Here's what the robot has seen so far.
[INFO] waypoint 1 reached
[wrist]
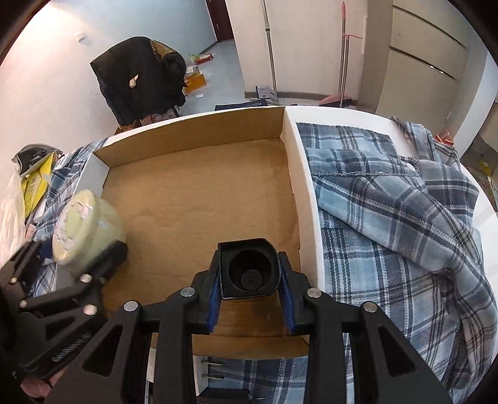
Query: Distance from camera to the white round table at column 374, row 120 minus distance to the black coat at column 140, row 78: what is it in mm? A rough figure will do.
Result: Approx. -682 millimetres
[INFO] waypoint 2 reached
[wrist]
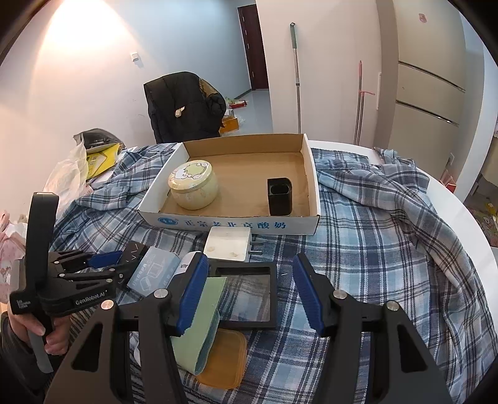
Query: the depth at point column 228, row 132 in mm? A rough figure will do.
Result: Approx. 2192 millimetres
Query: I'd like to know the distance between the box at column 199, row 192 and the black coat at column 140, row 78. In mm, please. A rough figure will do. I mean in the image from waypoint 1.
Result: Approx. 1264 millimetres
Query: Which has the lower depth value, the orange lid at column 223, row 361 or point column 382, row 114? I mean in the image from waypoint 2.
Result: The orange lid at column 223, row 361
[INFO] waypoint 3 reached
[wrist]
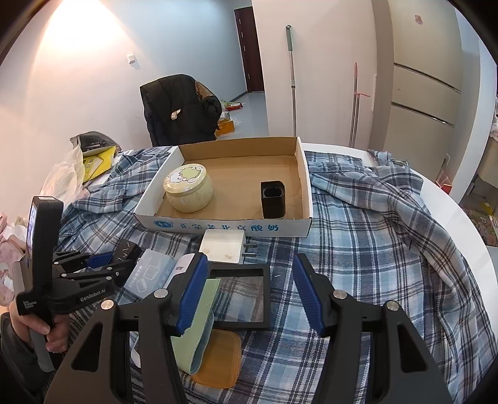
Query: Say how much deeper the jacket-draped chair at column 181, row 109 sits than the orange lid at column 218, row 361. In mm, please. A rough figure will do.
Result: Approx. 1121 millimetres
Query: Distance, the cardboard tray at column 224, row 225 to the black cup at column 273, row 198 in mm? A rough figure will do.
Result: Approx. 65 millimetres
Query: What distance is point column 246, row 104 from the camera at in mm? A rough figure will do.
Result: Approx. 3111 millimetres
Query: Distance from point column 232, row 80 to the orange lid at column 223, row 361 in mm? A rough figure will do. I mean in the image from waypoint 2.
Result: Approx. 3868 millimetres
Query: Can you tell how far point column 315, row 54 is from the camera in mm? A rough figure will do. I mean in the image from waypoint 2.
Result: Approx. 1035 millimetres
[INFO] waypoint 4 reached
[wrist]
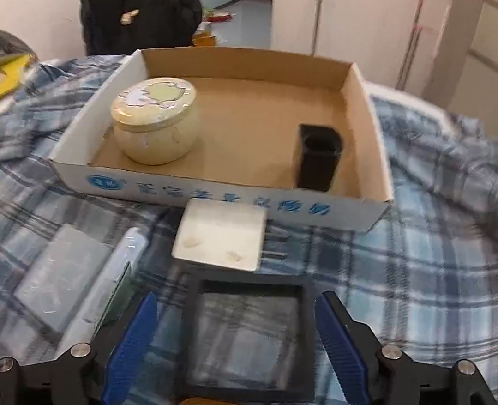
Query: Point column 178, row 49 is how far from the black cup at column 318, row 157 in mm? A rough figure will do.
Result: Approx. 205 millimetres
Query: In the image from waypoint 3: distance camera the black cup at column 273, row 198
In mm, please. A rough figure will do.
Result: Approx. 226 millimetres
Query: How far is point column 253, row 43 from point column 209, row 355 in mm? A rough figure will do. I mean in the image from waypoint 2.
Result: Approx. 4575 millimetres
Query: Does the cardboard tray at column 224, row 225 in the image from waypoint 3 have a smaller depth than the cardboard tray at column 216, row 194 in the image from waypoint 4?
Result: No
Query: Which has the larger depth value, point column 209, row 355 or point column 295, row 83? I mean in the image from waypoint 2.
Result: Point column 295, row 83
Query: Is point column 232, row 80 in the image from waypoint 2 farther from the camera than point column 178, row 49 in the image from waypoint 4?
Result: Yes
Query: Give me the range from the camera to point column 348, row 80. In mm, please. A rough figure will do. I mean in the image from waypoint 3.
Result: Approx. 1077 millimetres
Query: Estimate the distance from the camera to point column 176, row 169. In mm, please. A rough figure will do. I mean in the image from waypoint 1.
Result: Approx. 187 millimetres
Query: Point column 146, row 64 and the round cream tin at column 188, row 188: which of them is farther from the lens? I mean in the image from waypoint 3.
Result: Point column 146, row 64
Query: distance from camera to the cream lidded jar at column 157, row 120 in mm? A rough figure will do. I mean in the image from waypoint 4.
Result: Approx. 185 millimetres
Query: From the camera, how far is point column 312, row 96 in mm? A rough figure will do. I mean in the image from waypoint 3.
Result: Approx. 1293 millimetres
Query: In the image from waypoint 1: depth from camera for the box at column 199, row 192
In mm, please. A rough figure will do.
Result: Approx. 170 millimetres
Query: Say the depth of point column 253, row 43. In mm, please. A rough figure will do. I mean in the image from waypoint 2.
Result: Approx. 2947 millimetres
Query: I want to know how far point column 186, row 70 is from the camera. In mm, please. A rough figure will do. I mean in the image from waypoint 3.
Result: Approx. 2022 millimetres
